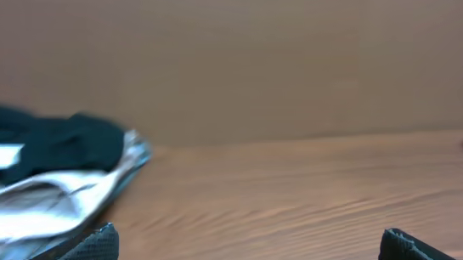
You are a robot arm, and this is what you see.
The cloth near (35, 211) is positioned to the gripper's left.
The lateral offset of the black garment near (76, 143) from the gripper fingertips is 0.239 metres left.
The fingertips would draw level with the black garment near (76, 143) after a forward move of 0.266 metres.
